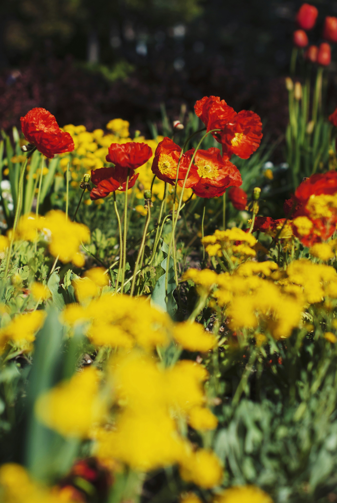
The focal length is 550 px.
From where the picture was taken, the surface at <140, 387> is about 43.0 cm away.
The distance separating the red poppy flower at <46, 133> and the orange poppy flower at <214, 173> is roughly 21.6 cm.
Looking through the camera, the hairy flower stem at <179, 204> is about 65.2 cm away.
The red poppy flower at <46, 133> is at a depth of 65.7 cm.
